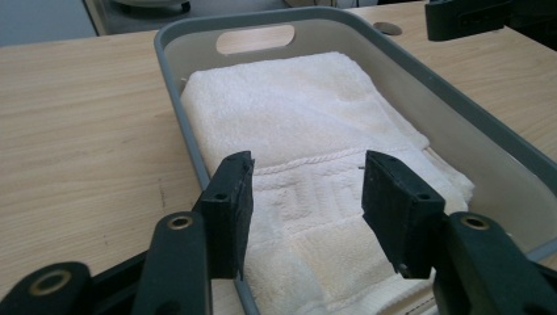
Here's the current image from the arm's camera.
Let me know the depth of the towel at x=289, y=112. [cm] That's 20.6 cm.
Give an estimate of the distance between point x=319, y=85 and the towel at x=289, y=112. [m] Looks like 0.061 m.
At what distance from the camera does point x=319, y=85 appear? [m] Somewhere near 0.251 m.
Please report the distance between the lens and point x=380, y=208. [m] That's 0.091 m.
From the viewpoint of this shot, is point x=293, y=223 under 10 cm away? no
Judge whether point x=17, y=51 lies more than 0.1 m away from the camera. yes
